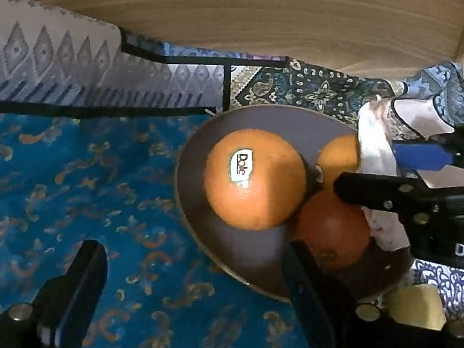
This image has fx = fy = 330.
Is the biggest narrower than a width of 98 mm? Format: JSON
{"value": true}
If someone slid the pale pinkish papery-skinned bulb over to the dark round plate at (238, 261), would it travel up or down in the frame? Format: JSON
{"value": "down"}
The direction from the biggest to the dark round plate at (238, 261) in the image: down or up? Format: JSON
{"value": "down"}
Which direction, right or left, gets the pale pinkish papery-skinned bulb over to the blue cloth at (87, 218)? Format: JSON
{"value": "left"}
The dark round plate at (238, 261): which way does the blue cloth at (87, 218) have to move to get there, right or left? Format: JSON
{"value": "right"}
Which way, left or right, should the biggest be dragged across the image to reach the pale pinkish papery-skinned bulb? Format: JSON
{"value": "right"}
